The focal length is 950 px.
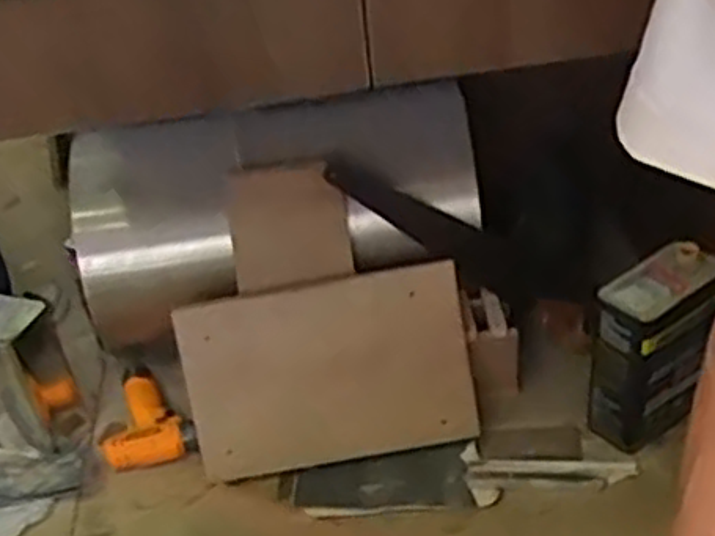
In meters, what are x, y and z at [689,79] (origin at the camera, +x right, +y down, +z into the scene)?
(0.117, -0.066, 0.352)

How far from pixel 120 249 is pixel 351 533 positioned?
0.57 metres

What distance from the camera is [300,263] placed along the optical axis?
1.51 m

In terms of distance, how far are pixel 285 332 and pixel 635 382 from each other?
0.49m

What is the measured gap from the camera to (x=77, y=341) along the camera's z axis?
1671 mm

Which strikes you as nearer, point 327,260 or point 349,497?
point 349,497

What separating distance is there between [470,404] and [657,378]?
271 millimetres

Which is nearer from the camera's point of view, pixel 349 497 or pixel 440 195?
pixel 349 497

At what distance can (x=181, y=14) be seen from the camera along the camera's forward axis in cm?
105.9

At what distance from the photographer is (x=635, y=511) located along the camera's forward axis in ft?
4.12

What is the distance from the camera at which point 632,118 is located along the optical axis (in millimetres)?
375

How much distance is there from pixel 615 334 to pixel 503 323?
8.37 inches

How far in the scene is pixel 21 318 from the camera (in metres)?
1.34

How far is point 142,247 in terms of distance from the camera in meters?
1.49

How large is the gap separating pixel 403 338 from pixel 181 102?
18.73 inches

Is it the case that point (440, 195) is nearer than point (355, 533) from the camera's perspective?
No

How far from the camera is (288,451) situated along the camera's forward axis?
137.3 cm

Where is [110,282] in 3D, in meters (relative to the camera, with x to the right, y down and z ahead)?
(-0.386, 0.024, 1.485)

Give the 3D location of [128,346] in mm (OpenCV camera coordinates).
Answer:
(-375, 130, 1542)

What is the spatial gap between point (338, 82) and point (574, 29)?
1.146ft

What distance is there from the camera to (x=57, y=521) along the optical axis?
1347mm
